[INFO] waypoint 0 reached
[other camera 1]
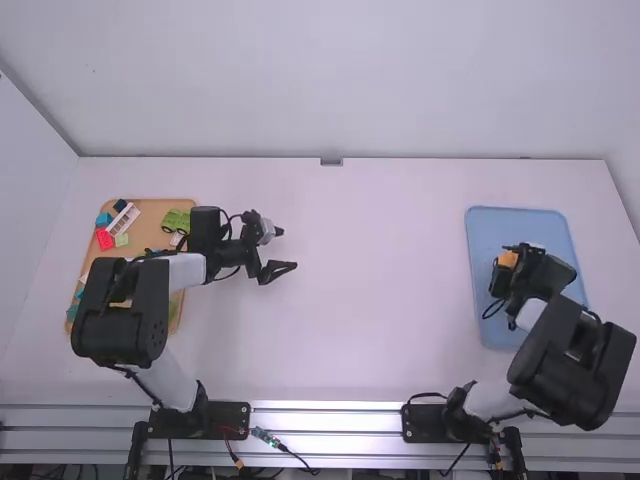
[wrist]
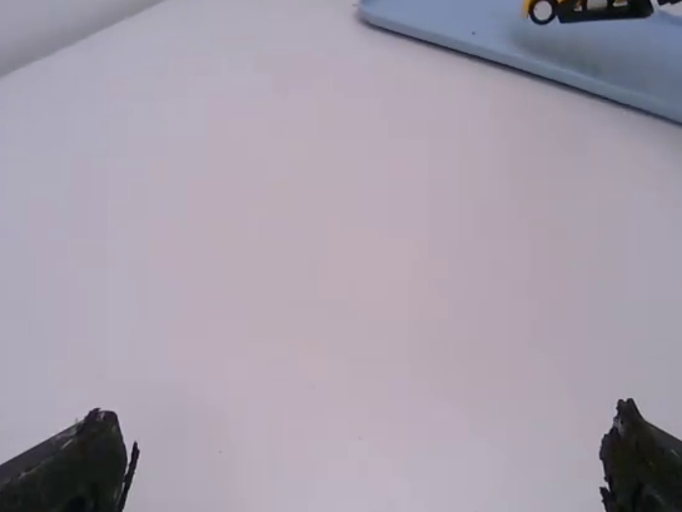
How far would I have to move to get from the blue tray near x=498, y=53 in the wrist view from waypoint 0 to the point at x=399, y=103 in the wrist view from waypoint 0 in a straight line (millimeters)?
141mm.

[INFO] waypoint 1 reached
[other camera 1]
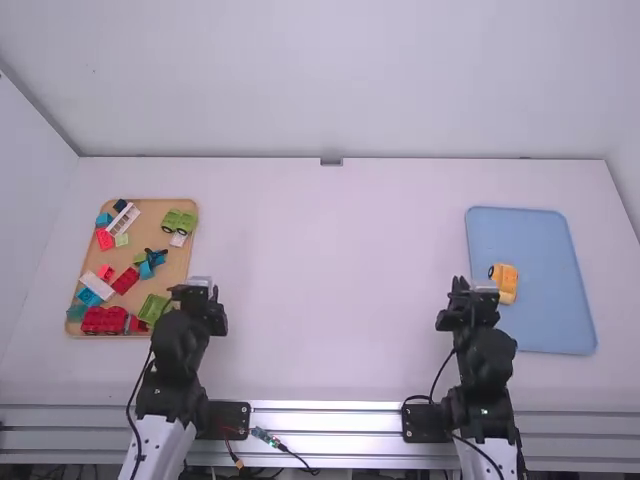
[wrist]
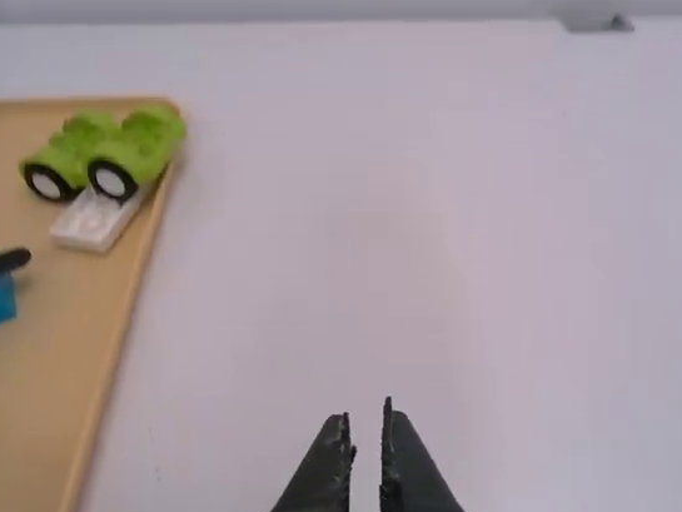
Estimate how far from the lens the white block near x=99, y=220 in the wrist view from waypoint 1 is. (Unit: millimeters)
275mm.

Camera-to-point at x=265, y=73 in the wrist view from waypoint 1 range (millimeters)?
390mm.

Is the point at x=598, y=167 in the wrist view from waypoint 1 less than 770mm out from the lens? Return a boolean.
True

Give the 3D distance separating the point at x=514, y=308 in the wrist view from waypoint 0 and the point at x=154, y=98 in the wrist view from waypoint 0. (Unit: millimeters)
299mm.

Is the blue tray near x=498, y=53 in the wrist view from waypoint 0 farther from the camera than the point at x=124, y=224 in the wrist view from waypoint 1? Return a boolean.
True

